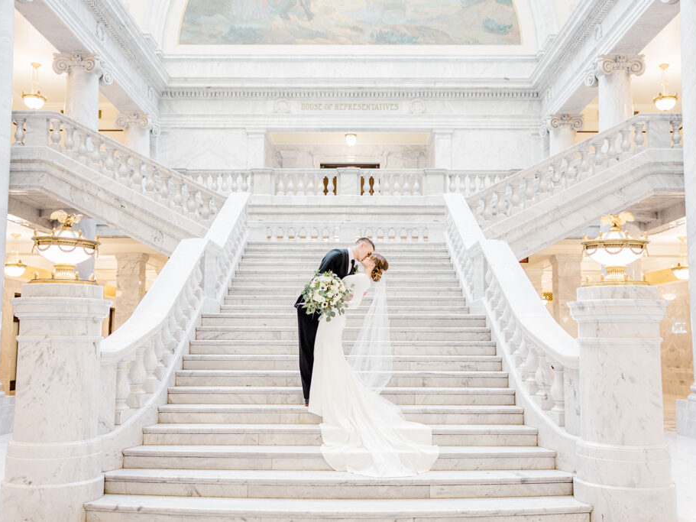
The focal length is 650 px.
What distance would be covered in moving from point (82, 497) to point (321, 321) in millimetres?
2507

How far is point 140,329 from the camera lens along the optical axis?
613 centimetres

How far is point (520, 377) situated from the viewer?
6618 mm

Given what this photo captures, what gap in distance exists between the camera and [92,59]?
14.9 meters

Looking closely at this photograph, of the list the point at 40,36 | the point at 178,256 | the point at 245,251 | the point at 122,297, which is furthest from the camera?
the point at 122,297

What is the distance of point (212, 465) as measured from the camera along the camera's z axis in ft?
18.3

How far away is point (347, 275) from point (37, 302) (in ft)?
9.51

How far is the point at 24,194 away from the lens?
11.9 m

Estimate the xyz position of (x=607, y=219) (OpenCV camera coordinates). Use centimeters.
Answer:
(245, -39, 615)

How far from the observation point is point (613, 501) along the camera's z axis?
4.83 metres

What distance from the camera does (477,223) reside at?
10.7m

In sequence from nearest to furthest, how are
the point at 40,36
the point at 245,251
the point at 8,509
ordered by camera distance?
the point at 8,509
the point at 245,251
the point at 40,36

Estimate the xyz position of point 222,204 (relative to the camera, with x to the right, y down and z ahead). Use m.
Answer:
(-2.38, -1.08, 12.44)

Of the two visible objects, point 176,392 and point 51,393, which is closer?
point 51,393

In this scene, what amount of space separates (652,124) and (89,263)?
12.5 meters

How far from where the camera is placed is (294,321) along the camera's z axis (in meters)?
8.48

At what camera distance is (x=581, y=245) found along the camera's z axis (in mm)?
16944

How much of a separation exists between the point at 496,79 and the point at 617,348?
16318mm

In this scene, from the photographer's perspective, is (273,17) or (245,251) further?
(273,17)

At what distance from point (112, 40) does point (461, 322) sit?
12.3m

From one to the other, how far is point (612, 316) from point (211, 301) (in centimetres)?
543

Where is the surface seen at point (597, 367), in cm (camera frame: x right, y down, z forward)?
(192, 82, 504)
